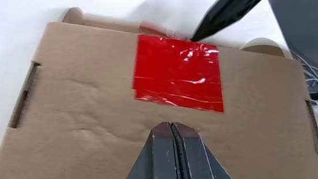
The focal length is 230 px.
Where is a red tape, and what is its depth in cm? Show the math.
Location: (178, 73)
Edge pixels: (135, 66), (220, 79)
Apparent span = √((220 - 135)² + (79 - 66)²) = 86 px
Real span ≈ 4.3 cm
Depth = focal length × real span / apparent span = 230 × 4.3 / 86 = 11.5 cm
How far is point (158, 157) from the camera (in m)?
0.068
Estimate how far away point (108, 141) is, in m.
0.094
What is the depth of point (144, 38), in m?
0.120
